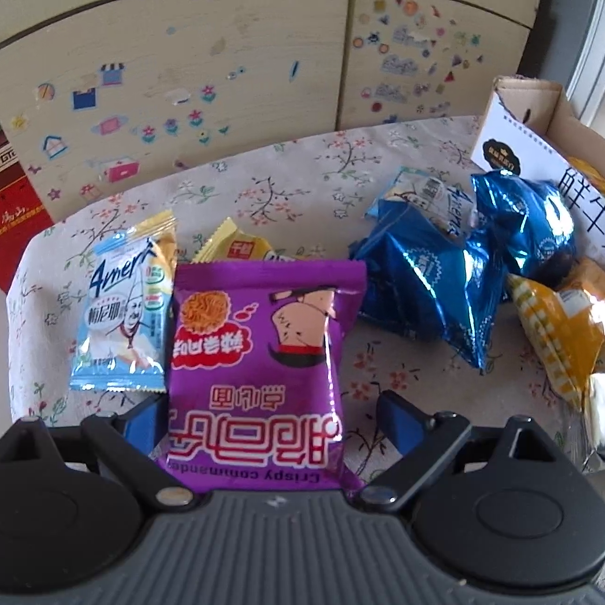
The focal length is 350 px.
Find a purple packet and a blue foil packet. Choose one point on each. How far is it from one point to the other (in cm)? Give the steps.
Purple packet: at (256, 412), depth ~ 11.9 cm
Blue foil packet: at (121, 352), depth ~ 14.6 cm
Gap across the image ~ 6.6 cm
Depth gap = 14.6 - 11.9 = 2.7 cm
Total distance = sqrt(gap across the image**2 + depth gap**2) = sqrt(6.6**2 + 2.7**2) = 7.1 cm
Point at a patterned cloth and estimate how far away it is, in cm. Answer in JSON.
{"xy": [305, 194], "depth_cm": 23.5}
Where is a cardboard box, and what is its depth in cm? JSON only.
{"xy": [512, 127], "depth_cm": 20.0}
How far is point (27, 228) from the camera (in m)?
0.392
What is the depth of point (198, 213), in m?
0.226
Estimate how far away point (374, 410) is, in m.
0.153
